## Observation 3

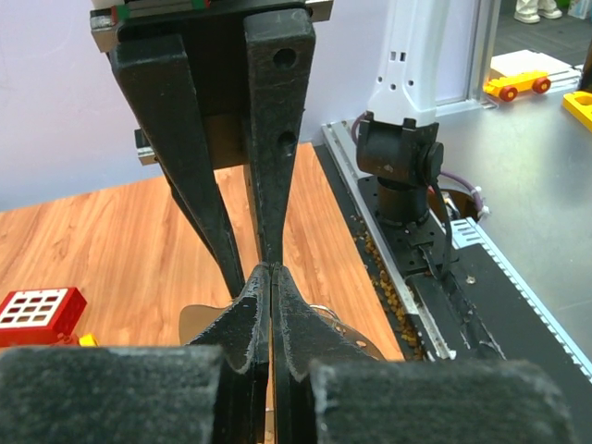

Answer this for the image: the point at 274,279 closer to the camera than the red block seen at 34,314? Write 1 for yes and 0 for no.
1
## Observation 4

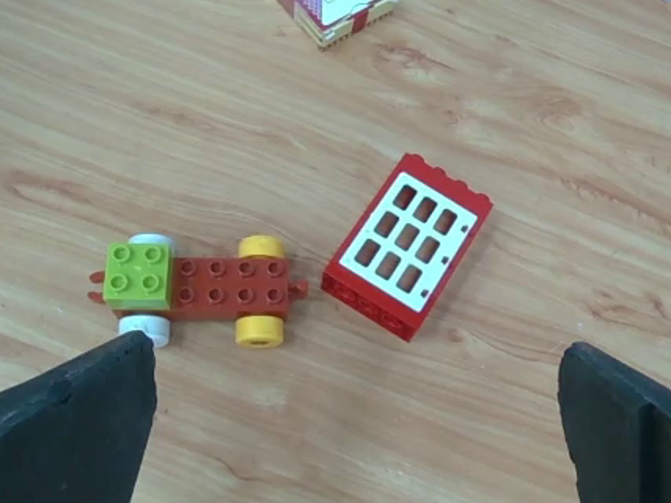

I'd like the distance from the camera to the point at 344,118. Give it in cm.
46
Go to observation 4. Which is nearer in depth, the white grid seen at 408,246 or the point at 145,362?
point at 145,362
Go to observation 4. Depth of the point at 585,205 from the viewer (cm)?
45
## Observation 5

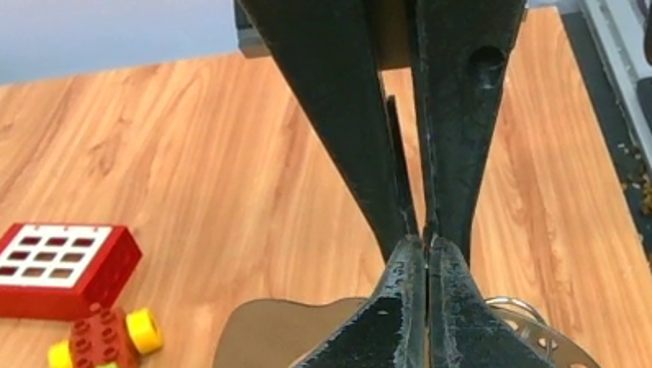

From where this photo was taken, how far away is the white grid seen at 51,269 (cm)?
51
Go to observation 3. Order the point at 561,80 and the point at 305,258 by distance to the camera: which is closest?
point at 305,258
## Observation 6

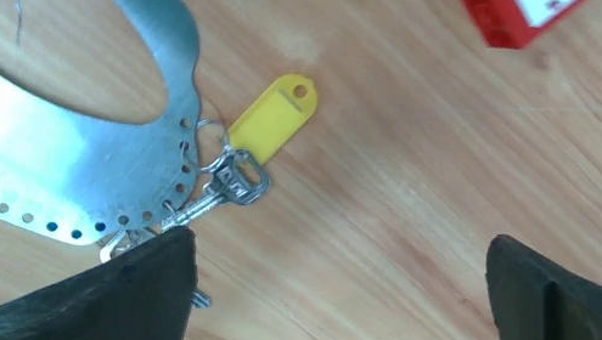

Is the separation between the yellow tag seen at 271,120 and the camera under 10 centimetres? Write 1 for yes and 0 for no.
0
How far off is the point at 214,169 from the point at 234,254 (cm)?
4
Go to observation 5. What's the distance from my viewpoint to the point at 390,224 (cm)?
16
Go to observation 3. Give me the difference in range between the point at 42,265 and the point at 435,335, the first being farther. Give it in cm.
17
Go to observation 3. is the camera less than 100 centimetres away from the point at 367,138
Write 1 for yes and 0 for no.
1
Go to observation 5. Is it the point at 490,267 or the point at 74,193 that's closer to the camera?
point at 490,267
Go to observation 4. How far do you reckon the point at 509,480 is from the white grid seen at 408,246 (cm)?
15
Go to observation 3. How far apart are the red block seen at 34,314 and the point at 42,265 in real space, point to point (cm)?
15
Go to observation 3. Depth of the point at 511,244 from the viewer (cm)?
48
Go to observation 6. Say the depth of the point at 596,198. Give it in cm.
26
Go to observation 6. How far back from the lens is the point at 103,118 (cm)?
23
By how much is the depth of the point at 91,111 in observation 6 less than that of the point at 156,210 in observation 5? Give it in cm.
36
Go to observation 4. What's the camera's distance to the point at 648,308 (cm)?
43
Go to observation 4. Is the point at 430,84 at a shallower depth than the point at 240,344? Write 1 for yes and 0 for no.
0
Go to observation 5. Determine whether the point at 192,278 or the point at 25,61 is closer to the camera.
point at 192,278
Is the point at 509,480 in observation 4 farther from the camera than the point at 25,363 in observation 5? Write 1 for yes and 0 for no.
0
